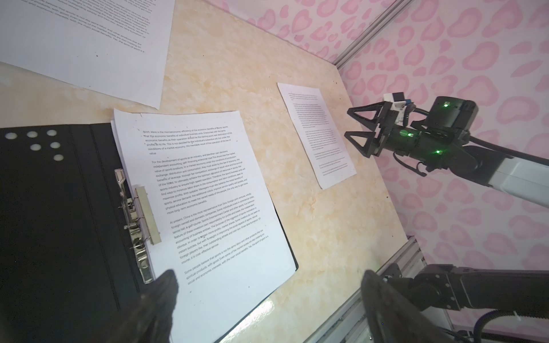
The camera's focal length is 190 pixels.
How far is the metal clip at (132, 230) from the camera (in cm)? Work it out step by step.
Physical size ≈ 13.4 cm
Edges: (119, 169), (145, 283)
Apparent size = √((145 − 119)² + (283 − 169)²) = 117 px
Depth = focal length × physical size / apparent size = 190 × 13.4 / 117 = 21.8 cm
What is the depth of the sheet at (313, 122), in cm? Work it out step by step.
Physical size ≈ 29.7 cm
Edges: (298, 86), (339, 182)
Apparent size = √((339 − 298)² + (182 − 86)²) = 104 px
Depth = focal length × physical size / apparent size = 190 × 29.7 / 104 = 54.3 cm
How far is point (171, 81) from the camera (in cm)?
34.0
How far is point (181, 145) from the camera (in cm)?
30.7
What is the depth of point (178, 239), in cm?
25.9
